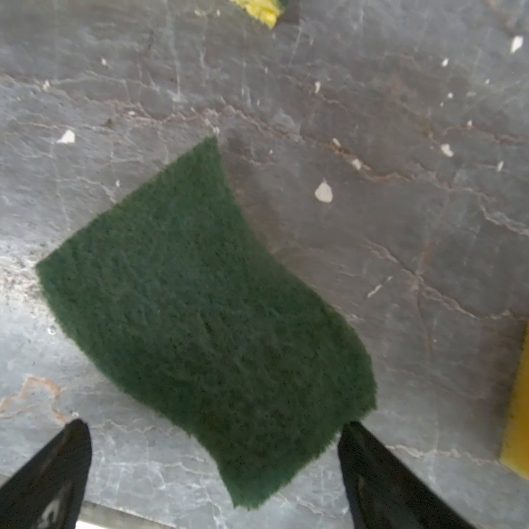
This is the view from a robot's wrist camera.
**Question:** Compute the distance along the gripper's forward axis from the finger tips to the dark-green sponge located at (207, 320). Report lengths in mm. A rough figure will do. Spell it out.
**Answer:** Eighteen millimetres

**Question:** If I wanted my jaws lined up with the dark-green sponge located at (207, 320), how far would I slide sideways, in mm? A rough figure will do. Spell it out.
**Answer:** Five millimetres to the left

